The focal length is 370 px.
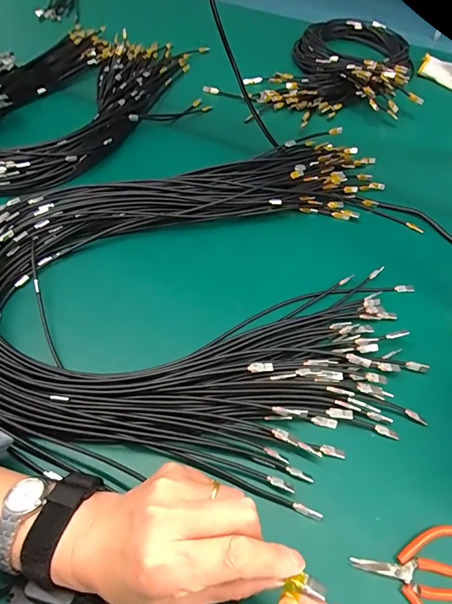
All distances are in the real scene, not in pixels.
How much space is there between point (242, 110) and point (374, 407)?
569mm

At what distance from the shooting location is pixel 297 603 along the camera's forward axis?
0.19 meters

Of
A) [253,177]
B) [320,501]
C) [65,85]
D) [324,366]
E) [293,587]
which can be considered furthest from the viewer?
[65,85]

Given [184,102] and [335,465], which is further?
[184,102]

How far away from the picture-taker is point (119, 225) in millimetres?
473

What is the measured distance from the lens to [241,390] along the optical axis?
0.35 metres

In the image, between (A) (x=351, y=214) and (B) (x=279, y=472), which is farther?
(A) (x=351, y=214)

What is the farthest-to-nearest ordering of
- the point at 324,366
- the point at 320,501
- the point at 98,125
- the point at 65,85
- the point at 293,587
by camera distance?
the point at 65,85 → the point at 98,125 → the point at 324,366 → the point at 320,501 → the point at 293,587

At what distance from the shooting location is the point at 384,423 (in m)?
0.35

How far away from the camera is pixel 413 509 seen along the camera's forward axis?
315mm

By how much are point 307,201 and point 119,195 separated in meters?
0.25

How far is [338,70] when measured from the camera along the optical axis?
0.70m

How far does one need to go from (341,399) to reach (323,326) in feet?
0.28

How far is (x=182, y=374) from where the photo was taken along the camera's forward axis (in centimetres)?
34.5

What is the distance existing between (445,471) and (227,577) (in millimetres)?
247

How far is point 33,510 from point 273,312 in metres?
0.28

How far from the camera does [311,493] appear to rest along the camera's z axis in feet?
1.03

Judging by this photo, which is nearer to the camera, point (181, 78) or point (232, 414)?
point (232, 414)

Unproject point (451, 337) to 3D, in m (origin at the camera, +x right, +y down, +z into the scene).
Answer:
(0.254, 0.040, 0.419)

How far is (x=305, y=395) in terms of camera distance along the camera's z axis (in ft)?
1.14

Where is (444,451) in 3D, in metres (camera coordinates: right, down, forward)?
(0.199, 0.136, 0.340)

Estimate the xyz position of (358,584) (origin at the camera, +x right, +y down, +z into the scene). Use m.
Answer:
(0.101, 0.216, 0.286)

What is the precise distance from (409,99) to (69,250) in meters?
0.65
